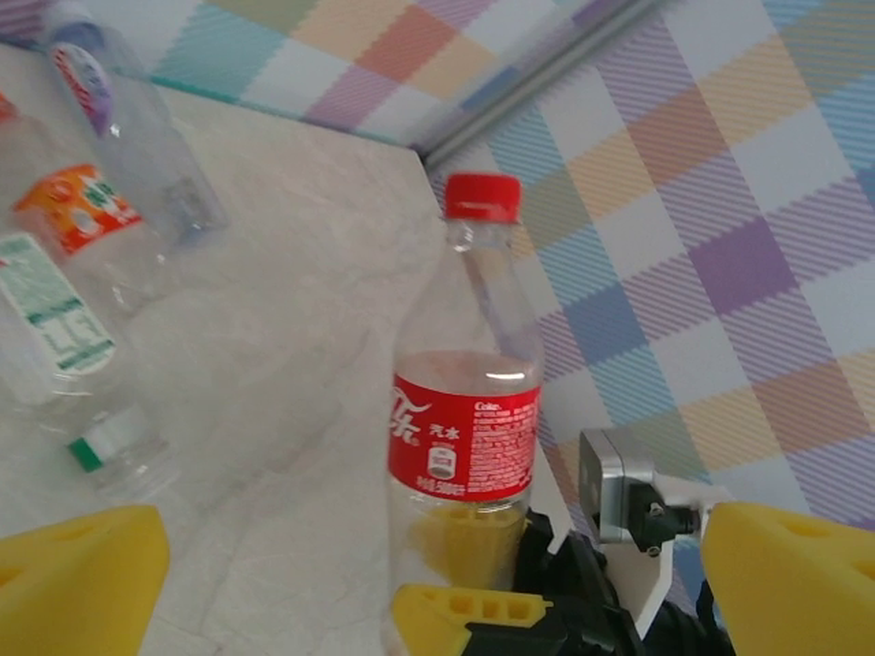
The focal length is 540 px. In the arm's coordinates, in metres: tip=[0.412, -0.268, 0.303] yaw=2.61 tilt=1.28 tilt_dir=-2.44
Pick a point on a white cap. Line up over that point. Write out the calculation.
White cap: pixel (59, 19)
Going straight down, the gripper lands: left of the image
Offset right in the image ≈ -0.127 m (as if seen from straight overhead; perspective puts the point's pixel right of the landing spot)
Offset up in the image ≈ 0.362 m
Image right, in the arm's axes = (cos(yaw), sin(yaw)) = (cos(2.61), sin(2.61)) = (-0.862, 0.507)
Image up, in the arm's axes = (-sin(yaw), cos(yaw)) = (-0.507, -0.862)
Move = offset right × image right + offset up × image up = -0.127 × (-0.862, 0.507) + 0.362 × (-0.507, -0.862) = (-0.074, -0.376) m
New position = tip + move = (0.412, -0.268) + (-0.074, -0.376) = (0.338, -0.644) m
Length of the move = √((-0.074)² + (-0.376)²) = 0.383 m
Lined up before moving (within 0.02 m)? 0.383 ≥ 0.02, so no
